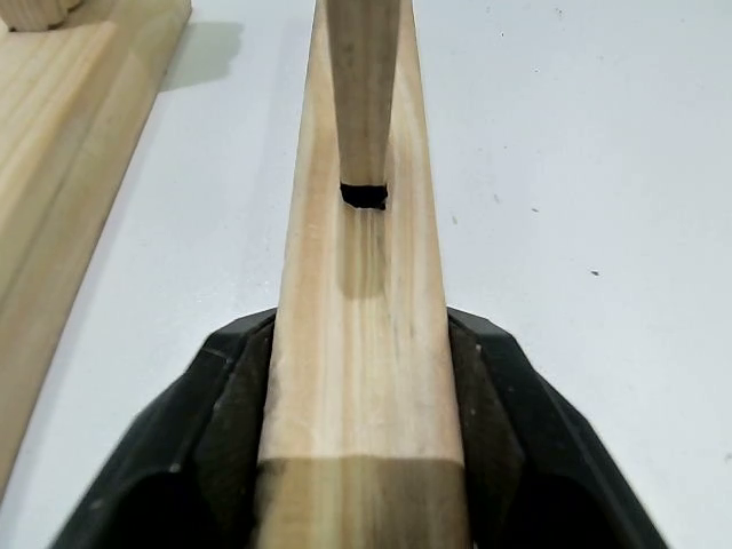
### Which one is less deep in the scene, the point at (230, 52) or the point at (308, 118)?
The closer one is the point at (308, 118).

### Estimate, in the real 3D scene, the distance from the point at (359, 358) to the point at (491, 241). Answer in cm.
I get 6.7 centimetres.

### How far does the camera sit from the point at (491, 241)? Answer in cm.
11.7 centimetres or so.

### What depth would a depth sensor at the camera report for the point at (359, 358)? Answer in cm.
Somewhere near 7.8 centimetres.

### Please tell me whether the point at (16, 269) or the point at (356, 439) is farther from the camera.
The point at (16, 269), by depth.

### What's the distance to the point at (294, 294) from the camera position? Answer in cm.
About 8.6 centimetres from the camera.

